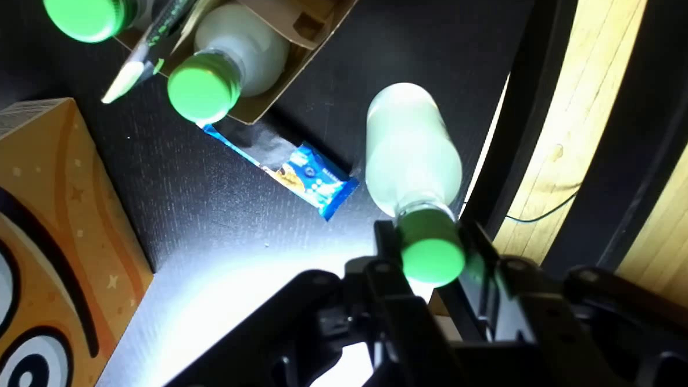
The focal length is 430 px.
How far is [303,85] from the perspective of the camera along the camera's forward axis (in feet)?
1.12

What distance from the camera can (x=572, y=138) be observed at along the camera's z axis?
1.17 metres

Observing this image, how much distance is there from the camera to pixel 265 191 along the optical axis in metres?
0.39

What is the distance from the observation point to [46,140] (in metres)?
0.31

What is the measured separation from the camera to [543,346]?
0.09 metres

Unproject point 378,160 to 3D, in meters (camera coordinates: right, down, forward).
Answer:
(0.016, -0.015, 0.197)

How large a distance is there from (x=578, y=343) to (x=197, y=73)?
15.4 centimetres

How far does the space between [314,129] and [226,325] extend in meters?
0.27

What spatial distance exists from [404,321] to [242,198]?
1.059 ft

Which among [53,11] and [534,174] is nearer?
[53,11]

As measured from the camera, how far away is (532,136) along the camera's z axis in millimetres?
381

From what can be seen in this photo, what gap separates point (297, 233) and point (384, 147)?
0.24 meters

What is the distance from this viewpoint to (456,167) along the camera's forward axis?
7.49 inches

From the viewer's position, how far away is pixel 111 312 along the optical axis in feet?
1.21

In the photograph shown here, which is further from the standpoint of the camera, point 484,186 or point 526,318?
point 484,186

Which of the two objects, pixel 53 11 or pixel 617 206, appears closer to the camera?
pixel 53 11

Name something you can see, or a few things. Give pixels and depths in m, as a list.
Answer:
- bottle (412,152): 0.188 m

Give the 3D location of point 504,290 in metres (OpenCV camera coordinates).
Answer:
(0.045, 0.027, 0.119)
